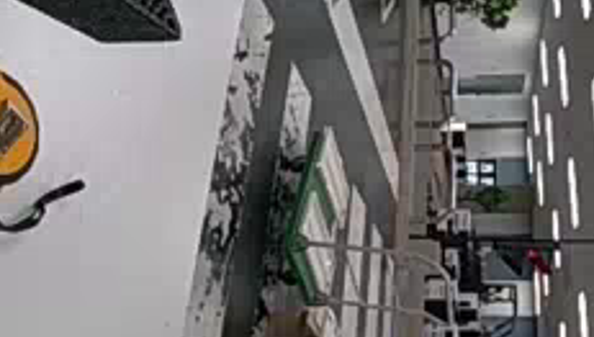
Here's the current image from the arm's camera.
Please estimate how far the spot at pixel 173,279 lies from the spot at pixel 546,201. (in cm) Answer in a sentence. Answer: In the real scene, the spot at pixel 173,279 and the spot at pixel 546,201 are separated by 998.9 centimetres, point to point.
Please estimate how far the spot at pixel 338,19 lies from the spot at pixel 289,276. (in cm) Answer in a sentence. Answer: In the real scene, the spot at pixel 338,19 and the spot at pixel 289,276 are separated by 217.7 centimetres, point to point.
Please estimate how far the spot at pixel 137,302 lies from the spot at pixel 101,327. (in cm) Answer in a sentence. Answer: In the real scene, the spot at pixel 137,302 and the spot at pixel 101,327 are separated by 5.6 centimetres, point to point.
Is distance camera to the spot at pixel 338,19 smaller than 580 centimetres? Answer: yes
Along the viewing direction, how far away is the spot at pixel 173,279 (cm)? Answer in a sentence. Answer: The spot at pixel 173,279 appears at a camera distance of 62.8 centimetres.
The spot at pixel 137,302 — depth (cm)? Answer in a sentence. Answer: Measured from the camera, the spot at pixel 137,302 is 56.8 centimetres away.
